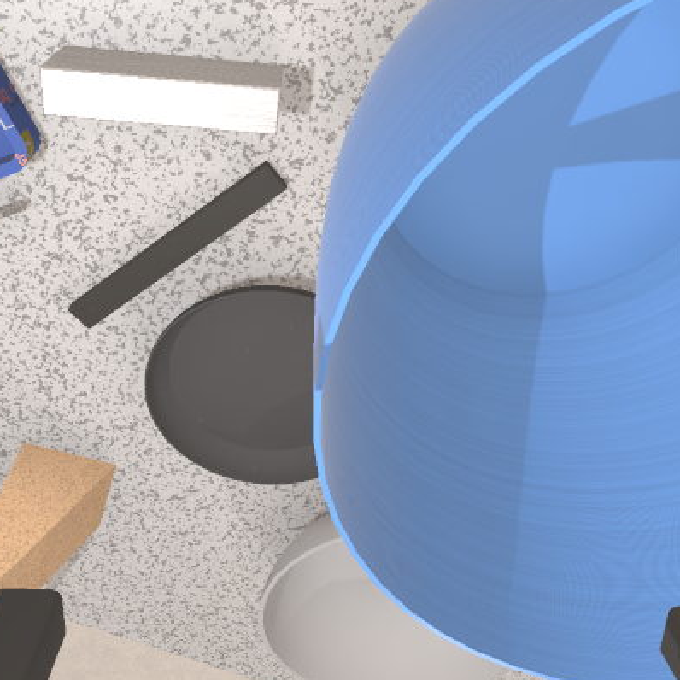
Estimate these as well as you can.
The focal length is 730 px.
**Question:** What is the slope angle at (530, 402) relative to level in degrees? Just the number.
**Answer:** 79

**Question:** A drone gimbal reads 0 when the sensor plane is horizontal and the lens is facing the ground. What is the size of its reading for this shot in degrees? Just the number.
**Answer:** 36

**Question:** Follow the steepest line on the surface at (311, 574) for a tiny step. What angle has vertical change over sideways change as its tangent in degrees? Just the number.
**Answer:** 35

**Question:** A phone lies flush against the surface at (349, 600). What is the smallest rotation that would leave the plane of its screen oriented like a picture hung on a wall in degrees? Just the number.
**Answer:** 58

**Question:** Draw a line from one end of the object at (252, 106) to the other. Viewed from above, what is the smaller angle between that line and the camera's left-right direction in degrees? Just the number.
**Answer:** 7

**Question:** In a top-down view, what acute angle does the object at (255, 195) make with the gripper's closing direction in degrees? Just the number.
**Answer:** 38

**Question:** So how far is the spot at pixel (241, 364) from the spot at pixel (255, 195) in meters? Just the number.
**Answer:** 0.109

